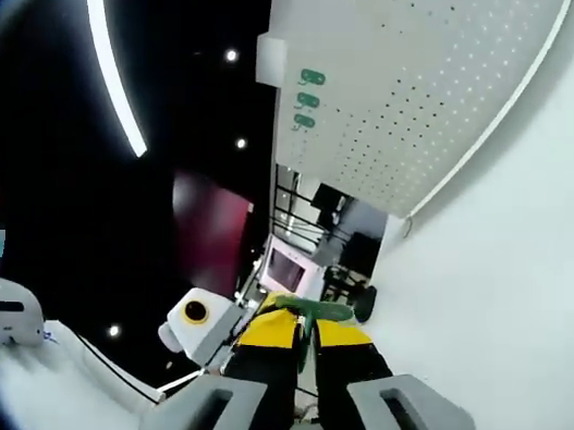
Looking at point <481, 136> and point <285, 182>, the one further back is point <285, 182>.
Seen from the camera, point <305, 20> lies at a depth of 26.0 cm.
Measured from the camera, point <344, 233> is 272.9 cm away.
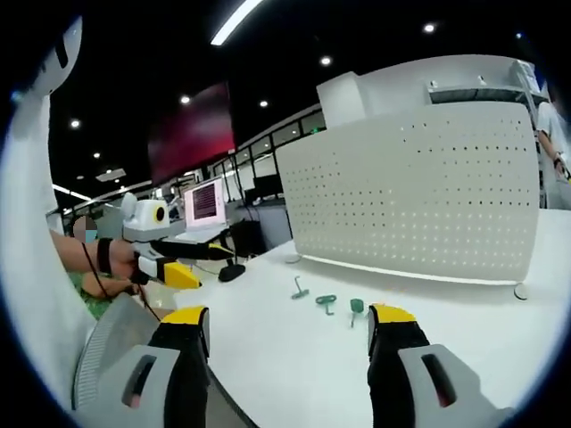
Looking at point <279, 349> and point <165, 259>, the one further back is point <279, 349>.
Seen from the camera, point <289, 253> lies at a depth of 69.3 cm.
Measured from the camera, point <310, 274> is 51.5 cm away.
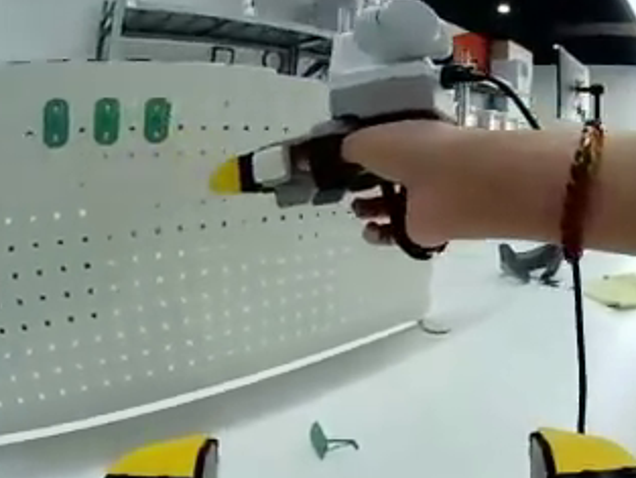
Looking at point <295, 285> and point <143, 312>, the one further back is point <295, 285>.
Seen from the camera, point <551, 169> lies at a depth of 16.8 cm.
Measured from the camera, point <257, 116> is 46.3 cm away.
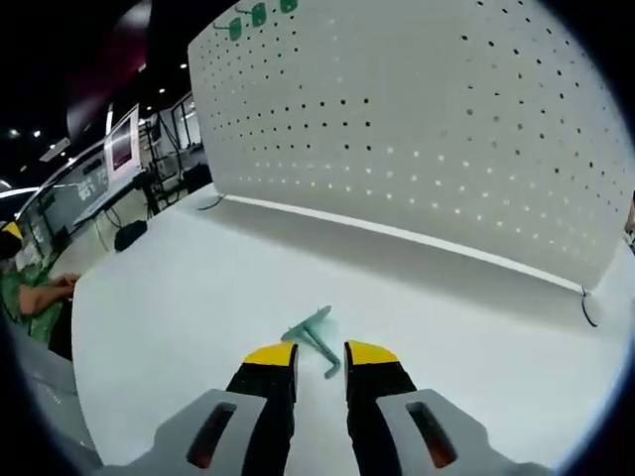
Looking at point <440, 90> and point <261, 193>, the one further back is point <261, 193>.
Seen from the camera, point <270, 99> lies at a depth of 21.9 cm.
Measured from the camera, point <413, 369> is 11.5 cm away.
